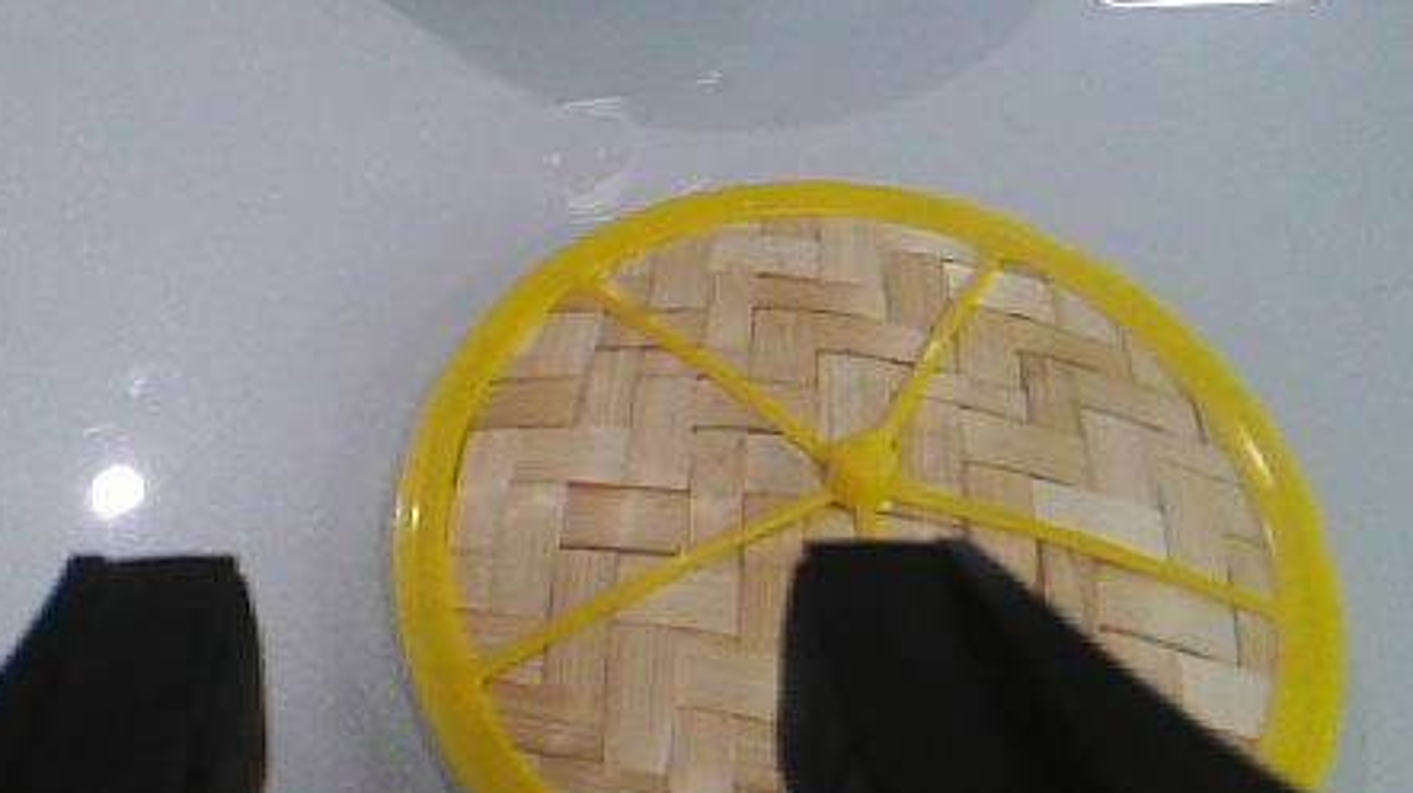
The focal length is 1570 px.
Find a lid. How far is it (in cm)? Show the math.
Position in the image: (736, 378)
Opposite edges: (449, 763), (1222, 371)
Apparent size = √((1222 - 449)² + (763 - 371)²) = 867 px
Physical size ≈ 21.8 cm
Distance = focal length · physical size / apparent size = 1570 · 21.8 / 867 = 39.5 cm
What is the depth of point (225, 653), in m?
0.092
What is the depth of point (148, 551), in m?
0.406
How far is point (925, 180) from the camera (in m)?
0.472
